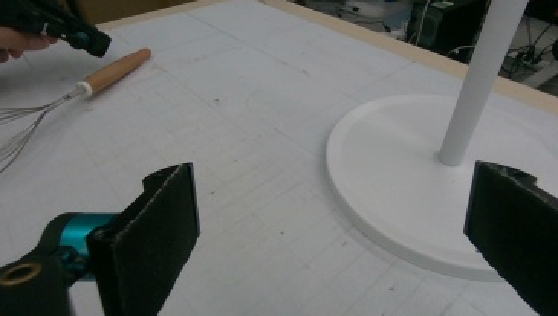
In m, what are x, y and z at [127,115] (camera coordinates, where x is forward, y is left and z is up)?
(0.361, 0.160, 0.045)

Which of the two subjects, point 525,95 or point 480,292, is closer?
point 480,292

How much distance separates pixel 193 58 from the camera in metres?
0.460

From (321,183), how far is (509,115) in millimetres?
206

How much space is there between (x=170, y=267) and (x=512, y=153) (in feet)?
0.975

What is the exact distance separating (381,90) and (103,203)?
30.1 cm

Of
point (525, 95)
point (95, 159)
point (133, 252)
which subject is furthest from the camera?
point (525, 95)

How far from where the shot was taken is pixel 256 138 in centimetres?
32.1

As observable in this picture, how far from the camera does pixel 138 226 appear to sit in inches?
2.78

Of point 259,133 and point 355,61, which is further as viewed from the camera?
point 355,61

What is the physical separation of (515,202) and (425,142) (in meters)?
0.229

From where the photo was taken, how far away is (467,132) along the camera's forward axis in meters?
0.242

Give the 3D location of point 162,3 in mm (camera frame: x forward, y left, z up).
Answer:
(1824, 619, 826)

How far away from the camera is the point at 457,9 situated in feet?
4.885

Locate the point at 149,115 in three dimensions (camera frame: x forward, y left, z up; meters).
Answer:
(0.360, 0.137, 0.045)

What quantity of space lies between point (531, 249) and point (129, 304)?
86mm

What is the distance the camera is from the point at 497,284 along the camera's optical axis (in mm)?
197

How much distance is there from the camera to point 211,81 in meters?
0.410

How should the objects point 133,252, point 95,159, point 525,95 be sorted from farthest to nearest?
point 525,95
point 95,159
point 133,252

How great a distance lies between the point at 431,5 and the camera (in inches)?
58.96

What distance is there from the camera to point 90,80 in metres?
0.378

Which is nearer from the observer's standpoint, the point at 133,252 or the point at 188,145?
the point at 133,252

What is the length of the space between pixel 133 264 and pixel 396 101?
32.0cm
